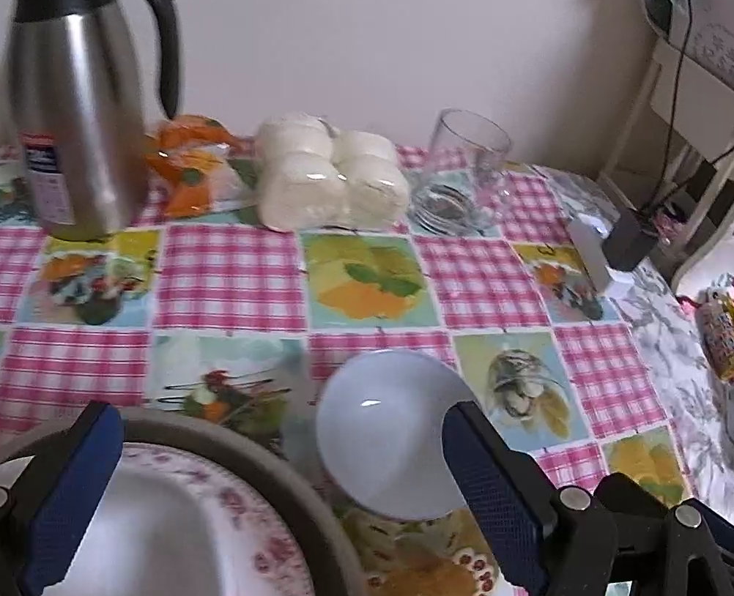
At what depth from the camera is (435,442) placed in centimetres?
30.2

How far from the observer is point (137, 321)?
32.1 centimetres

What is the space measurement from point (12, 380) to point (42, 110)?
0.215 metres

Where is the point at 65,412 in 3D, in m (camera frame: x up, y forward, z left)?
(-0.084, 0.258, 0.208)

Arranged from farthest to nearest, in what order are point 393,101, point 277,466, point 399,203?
point 393,101 → point 399,203 → point 277,466

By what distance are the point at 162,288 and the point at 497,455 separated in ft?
1.065

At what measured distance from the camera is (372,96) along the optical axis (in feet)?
1.799

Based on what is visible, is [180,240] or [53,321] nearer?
[53,321]

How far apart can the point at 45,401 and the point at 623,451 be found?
48.8 cm

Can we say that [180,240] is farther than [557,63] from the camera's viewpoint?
No

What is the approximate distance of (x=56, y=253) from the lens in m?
0.342

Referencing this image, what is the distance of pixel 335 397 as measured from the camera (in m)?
0.274

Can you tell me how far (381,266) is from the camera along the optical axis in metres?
0.423

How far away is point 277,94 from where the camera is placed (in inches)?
20.30

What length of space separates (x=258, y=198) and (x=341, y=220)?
0.085 m

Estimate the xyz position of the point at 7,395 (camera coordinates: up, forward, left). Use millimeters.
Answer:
(-76, 247, 259)

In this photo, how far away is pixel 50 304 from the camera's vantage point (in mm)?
305

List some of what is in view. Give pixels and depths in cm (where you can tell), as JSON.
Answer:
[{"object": "grey metal dish", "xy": [326, 522], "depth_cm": 20.7}, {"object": "steel thermos jug", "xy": [77, 90], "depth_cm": 26.7}, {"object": "glass mug", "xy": [465, 170]}, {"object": "floral-rimmed plate", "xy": [275, 580], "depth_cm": 19.6}, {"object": "orange packet", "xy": [190, 163], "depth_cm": 39.7}, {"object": "white bowl", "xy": [143, 580]}]
